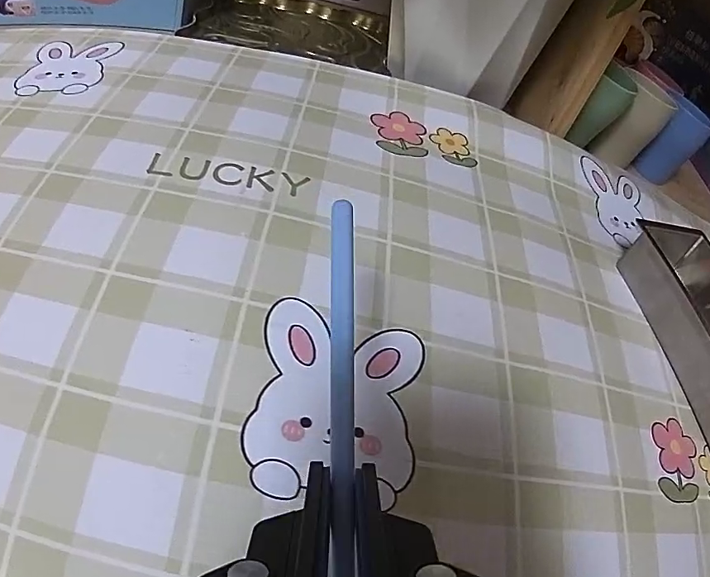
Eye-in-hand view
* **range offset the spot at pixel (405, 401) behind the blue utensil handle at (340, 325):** 6.5 cm
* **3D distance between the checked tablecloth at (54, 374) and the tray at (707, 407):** 35.7 cm
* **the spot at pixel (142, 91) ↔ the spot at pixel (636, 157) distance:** 52.7 cm
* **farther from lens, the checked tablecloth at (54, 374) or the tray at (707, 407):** the tray
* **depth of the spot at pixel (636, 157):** 53.0 cm
